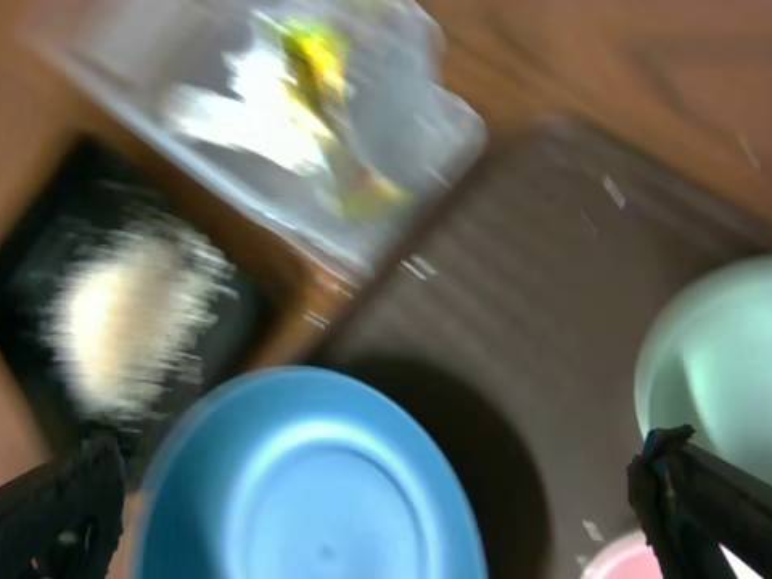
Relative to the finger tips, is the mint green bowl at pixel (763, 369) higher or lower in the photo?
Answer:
higher
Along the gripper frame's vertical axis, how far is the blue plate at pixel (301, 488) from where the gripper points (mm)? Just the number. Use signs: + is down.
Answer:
176
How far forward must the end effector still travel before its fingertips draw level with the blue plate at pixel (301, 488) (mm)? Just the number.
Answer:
170
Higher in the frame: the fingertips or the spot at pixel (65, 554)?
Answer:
the fingertips
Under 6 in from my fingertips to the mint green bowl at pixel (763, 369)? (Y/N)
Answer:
N
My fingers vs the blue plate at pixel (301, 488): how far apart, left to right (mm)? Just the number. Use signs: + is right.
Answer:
-44
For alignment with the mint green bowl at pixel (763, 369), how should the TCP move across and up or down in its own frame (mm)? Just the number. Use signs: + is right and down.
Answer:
185, 66
